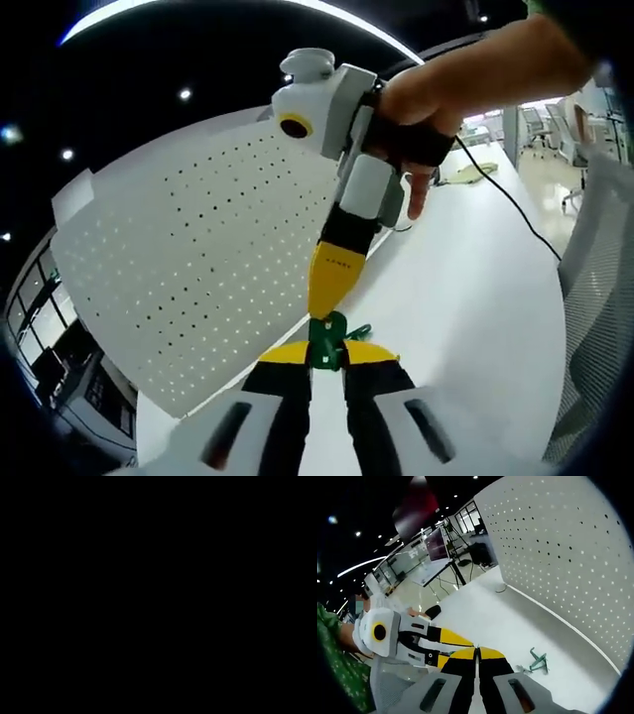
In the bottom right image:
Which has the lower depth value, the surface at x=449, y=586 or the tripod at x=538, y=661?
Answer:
The tripod at x=538, y=661, it seems.
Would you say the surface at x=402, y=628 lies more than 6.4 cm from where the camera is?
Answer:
yes
